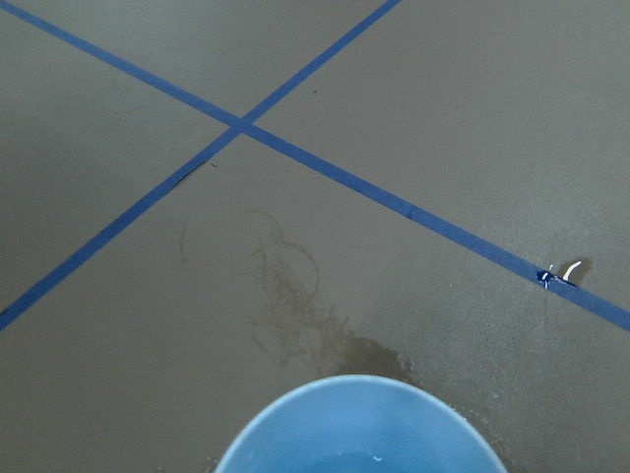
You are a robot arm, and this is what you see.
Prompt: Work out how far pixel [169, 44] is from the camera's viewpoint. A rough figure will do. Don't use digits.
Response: Three hundred seventy-seven millimetres.

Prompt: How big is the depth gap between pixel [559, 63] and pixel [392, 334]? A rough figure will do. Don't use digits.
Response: One hundred eleven millimetres.

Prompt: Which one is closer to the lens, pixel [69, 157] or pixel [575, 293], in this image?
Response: Pixel [575, 293].

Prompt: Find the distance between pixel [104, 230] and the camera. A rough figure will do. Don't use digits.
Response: Two hundred sixty-six millimetres.

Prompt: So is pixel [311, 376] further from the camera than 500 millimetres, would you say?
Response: No.

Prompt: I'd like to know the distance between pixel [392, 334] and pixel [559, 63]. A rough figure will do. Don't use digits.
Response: Two hundred forty-seven millimetres.

